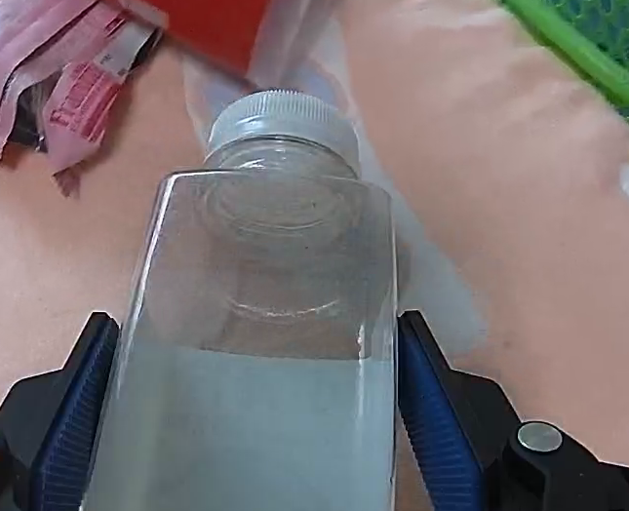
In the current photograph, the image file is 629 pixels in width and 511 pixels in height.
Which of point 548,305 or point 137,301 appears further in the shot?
point 548,305

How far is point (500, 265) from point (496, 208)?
2.4 centimetres

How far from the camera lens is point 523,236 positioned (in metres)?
0.221

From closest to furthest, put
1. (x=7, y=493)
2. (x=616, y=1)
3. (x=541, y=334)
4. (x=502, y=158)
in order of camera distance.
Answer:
1. (x=7, y=493)
2. (x=541, y=334)
3. (x=502, y=158)
4. (x=616, y=1)

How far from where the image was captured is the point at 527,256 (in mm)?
217

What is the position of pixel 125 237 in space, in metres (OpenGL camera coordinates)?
(-0.064, 0.005, -0.197)

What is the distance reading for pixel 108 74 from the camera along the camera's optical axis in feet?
0.676

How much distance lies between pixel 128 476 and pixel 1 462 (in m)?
0.027

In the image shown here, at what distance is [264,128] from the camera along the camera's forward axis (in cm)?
14.3

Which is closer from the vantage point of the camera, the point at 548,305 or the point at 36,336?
the point at 36,336

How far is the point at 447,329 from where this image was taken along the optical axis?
200 mm

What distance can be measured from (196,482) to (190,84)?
0.175 meters

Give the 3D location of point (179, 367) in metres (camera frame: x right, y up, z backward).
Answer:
(-0.024, -0.021, -0.107)

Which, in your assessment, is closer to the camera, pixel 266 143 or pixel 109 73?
pixel 266 143

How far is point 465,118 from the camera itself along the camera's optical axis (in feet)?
0.797

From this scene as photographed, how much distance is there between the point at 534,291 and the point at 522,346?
0.023 m

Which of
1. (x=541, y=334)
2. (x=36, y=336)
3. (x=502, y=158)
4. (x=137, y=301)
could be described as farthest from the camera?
(x=502, y=158)

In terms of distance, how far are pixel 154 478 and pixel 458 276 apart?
0.462ft

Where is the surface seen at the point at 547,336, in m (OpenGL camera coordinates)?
(0.083, -0.031, -0.203)

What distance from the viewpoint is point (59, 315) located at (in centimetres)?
18.1

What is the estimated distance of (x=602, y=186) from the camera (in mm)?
237

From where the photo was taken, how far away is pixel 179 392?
0.104 m

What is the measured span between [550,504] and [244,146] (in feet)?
0.343
